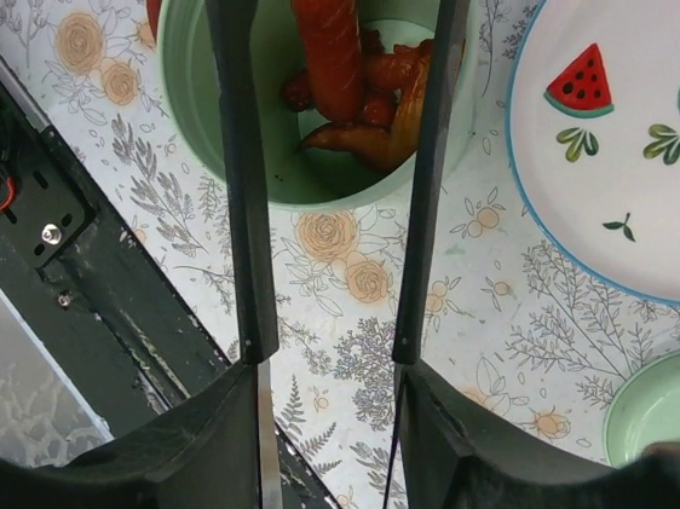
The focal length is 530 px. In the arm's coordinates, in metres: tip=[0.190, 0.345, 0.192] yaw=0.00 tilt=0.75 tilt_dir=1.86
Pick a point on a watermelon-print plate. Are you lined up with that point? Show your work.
Watermelon-print plate: pixel (676, 105)
Spot straight below the gripper: (412, 276)
Gap right in the picture ≈ 0.135 m
Gap up in the picture ≈ 0.094 m
Picture right, in the arm's axes = (cos(yaw), sin(yaw)) = (cos(0.00), sin(0.00)) = (1.000, 0.000)
Picture up, in the arm's axes = (-sin(yaw), cos(yaw)) = (0.000, 1.000)
Move = gap right · picture right + gap up · picture up = 0.135 · (1.000, 0.000) + 0.094 · (0.000, 1.000) = (0.135, 0.094) m
Goal = tip + move = (0.190, 0.345) + (0.135, 0.094) = (0.325, 0.439) m
Length of the move = √(0.135² + 0.094²) = 0.165 m
Lined up (within 0.02 m)? 0.165 ≥ 0.02, so no
